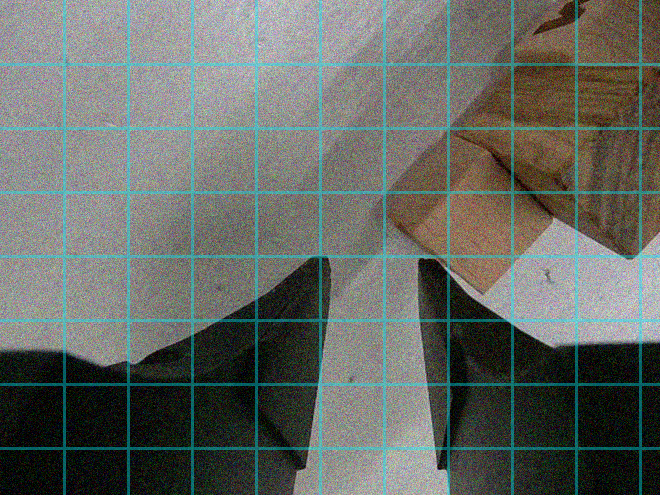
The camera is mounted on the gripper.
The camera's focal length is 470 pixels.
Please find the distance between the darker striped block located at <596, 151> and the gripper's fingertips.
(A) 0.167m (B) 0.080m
B

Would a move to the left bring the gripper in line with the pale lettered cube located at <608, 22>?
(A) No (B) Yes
A

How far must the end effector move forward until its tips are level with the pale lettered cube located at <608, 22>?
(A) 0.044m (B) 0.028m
B

